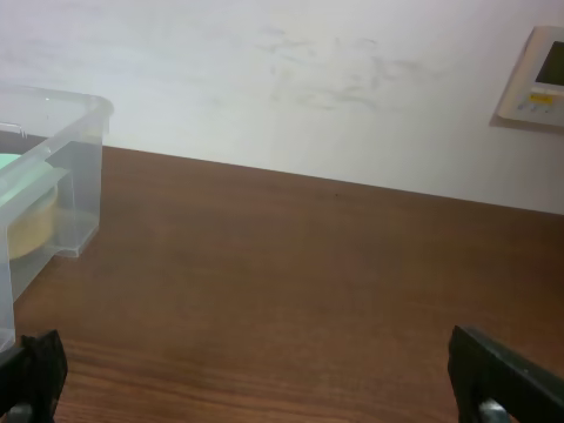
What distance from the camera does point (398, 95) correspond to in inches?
22.54

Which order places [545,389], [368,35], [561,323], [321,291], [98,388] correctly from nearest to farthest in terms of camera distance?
[545,389]
[98,388]
[321,291]
[561,323]
[368,35]

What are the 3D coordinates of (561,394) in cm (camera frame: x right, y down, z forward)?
(4.5, 2.9, 6.5)

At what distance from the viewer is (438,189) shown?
0.647 meters

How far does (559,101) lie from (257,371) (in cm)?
56.9

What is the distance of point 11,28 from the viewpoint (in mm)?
515

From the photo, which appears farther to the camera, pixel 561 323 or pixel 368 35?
pixel 368 35

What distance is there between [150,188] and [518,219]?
1.845ft

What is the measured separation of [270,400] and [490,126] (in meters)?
0.526

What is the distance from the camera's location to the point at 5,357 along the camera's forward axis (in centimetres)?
7.3

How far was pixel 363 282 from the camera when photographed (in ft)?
1.346

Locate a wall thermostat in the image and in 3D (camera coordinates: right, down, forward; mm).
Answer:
(563, 76), at (384, -185, 554)

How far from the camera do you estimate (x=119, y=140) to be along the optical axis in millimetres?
599

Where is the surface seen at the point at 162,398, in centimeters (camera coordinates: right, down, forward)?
(-8.2, 12.9, 25.4)

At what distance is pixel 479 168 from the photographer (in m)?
0.629

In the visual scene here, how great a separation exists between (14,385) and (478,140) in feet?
2.151

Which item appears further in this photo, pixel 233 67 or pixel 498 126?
pixel 498 126

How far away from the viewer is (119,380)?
0.850 feet
